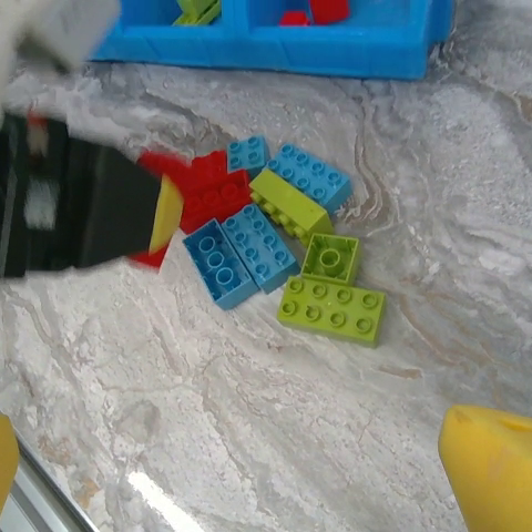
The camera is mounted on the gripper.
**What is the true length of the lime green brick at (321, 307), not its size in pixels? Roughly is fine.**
Judging from the image, the lime green brick at (321, 307) is about 6 centimeters long.

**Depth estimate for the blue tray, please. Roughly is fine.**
In this image, the depth of the blue tray is roughly 30 centimeters.

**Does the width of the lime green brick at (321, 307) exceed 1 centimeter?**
Yes.

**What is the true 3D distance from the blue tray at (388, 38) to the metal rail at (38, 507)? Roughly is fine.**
distance from the blue tray at (388, 38) to the metal rail at (38, 507) is roughly 42 centimeters

